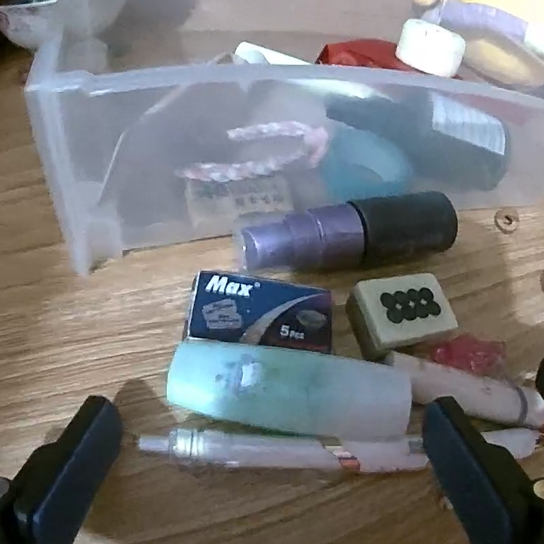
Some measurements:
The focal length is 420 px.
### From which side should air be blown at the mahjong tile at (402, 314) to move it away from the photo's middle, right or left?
Left.

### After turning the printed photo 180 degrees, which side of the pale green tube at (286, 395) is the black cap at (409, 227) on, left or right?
Left.

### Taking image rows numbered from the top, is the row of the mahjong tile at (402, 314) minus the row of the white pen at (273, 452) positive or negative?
Negative.

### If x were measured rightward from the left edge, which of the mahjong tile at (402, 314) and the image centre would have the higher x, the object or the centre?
The object.

